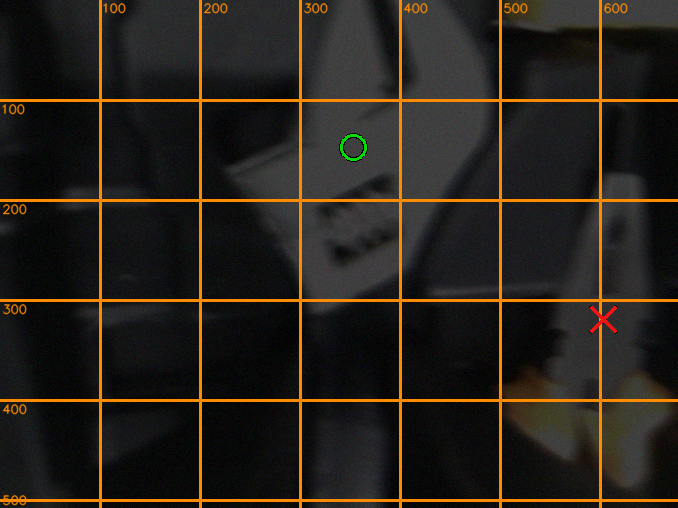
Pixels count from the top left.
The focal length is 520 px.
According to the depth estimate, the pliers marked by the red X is 14.1 cm from the camera.
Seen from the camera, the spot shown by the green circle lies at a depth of 9.9 cm.
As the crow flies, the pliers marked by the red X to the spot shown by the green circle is 8.9 cm.
